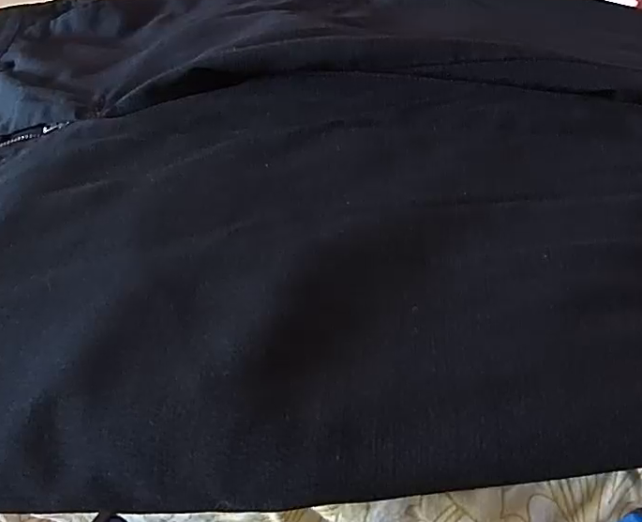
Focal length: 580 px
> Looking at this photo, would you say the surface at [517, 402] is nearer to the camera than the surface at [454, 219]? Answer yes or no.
Yes.
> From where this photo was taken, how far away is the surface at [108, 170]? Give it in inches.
Approx. 9 inches.
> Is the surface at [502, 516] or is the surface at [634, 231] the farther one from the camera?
The surface at [634, 231].
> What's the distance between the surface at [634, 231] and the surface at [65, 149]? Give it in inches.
Approx. 10 inches.
